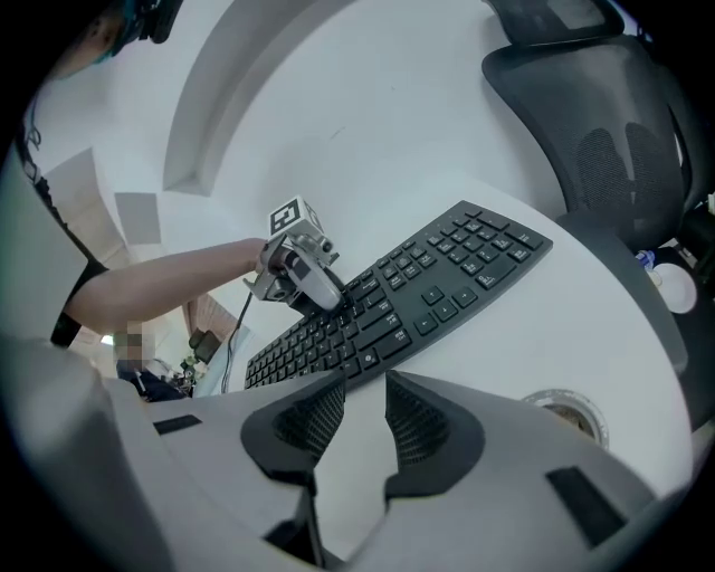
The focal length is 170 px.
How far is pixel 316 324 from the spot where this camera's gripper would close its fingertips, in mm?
118

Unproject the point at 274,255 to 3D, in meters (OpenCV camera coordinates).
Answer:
(-0.113, -0.041, 0.209)

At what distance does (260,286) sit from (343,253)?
0.419 meters

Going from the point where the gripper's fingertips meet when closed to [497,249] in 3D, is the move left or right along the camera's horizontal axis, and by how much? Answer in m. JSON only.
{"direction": "right", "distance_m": 0.131}

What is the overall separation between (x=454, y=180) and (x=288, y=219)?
43.0cm

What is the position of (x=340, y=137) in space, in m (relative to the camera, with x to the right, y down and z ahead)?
(-0.052, -0.403, 0.372)

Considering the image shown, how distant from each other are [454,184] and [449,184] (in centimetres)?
1.2

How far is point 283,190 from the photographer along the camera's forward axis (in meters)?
0.512

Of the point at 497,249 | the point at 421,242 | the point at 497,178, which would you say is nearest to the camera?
the point at 497,249

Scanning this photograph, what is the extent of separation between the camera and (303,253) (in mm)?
213

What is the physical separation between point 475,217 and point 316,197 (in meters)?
0.488

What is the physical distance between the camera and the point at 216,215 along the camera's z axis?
2.003ft

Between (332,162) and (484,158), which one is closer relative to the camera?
(484,158)

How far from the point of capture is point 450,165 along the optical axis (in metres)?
0.354

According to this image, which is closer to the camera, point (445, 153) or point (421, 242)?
point (421, 242)

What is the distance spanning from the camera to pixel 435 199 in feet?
1.387

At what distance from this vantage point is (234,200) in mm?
575

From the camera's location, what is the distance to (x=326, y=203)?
1.692 feet

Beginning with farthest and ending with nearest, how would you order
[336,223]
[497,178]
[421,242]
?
1. [336,223]
2. [497,178]
3. [421,242]

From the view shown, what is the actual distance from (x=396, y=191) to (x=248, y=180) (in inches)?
21.16

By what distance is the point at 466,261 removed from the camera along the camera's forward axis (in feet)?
0.456

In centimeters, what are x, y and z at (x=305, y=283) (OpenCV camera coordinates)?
(-6.5, -0.3, 19.8)

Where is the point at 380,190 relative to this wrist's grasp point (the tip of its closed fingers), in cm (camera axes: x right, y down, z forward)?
(6.8, -33.0, 34.3)

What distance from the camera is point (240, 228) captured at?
0.671 m

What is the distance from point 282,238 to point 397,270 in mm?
153

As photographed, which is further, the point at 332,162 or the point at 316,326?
the point at 332,162
